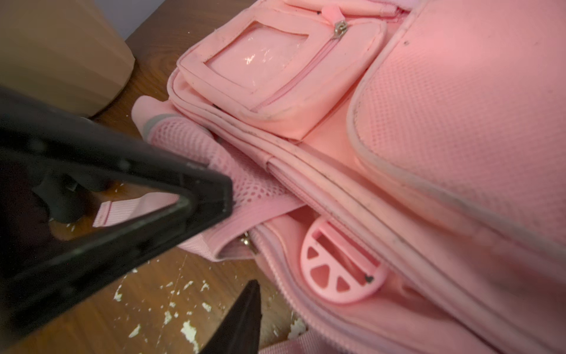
Does the zipper slider at pixel column 331, row 12 lie left or right of the jaws?
1) right
2) left
1)

What's the distance to the zipper slider at pixel column 331, row 12 from the camera position?
1) 4.5 inches
2) 6.7 inches
2)

